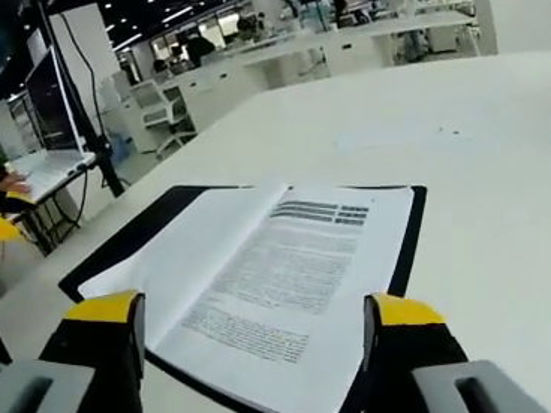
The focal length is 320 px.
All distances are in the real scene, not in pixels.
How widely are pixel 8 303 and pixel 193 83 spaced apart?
9.047 ft

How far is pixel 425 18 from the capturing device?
219.4cm

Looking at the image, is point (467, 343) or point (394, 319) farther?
point (467, 343)

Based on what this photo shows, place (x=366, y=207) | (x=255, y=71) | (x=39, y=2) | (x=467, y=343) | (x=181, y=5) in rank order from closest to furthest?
(x=467, y=343) → (x=366, y=207) → (x=39, y=2) → (x=255, y=71) → (x=181, y=5)

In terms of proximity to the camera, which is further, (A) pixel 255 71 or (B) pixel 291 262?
(A) pixel 255 71

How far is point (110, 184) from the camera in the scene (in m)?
0.747

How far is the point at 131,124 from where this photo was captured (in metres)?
3.413

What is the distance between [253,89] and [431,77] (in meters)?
2.245

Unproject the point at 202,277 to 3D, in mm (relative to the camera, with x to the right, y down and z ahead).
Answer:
(-83, 85, 361)

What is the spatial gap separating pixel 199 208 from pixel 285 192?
0.152 metres

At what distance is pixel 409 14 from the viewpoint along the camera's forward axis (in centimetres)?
251.8

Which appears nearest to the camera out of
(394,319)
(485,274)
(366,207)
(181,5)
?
(394,319)

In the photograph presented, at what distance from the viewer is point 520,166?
33.4cm

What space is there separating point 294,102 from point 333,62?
1.599 metres

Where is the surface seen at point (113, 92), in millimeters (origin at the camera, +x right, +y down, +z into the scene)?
(-1996, -1372, 3347)

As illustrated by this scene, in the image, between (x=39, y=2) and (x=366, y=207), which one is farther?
(x=39, y=2)

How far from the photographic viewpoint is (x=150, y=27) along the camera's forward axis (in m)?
4.778

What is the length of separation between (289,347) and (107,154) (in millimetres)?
679

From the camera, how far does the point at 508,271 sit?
0.232 meters

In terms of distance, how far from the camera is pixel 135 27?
15.322ft

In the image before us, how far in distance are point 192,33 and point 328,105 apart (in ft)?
17.681

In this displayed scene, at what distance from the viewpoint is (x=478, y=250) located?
0.879 feet

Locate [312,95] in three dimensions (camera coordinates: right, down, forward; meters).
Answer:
(0.119, -0.345, 0.943)
